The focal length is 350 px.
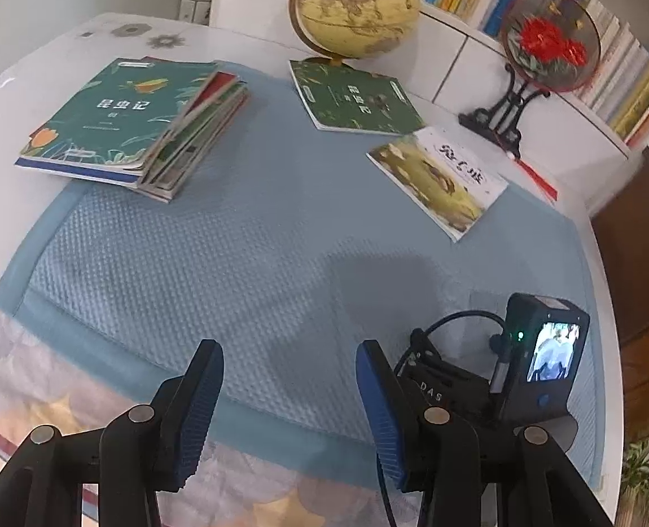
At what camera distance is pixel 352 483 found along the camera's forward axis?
9.27 inches

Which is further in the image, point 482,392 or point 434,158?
point 434,158

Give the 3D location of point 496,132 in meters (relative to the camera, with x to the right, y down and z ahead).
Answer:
(0.363, -0.265, 0.619)

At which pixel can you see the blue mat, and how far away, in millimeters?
(268,244), 328 millimeters

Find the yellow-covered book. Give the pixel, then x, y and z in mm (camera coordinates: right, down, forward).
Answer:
[440,179], at (165, -116, 461)

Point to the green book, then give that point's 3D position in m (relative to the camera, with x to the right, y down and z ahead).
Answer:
(355,97), at (0.055, -0.263, 0.509)

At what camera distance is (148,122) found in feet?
0.96

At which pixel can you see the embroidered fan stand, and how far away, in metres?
[536, 69], 0.483 metres

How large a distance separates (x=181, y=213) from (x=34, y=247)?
0.16 meters

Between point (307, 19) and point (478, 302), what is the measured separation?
439 mm

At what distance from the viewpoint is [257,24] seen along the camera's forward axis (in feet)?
1.86

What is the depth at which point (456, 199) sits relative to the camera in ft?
1.47

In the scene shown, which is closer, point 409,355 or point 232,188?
point 409,355

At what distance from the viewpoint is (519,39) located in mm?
456

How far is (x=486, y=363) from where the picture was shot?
332 millimetres

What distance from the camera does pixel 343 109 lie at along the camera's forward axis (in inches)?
18.96

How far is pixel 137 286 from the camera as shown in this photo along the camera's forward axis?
267 mm

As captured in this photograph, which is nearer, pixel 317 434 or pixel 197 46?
pixel 317 434

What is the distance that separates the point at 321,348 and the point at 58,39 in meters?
0.80

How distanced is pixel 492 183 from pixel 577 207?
13.09 inches

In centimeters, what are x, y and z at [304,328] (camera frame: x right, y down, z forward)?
(-1.7, 5.6, 29.5)

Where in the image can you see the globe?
[355, 4]
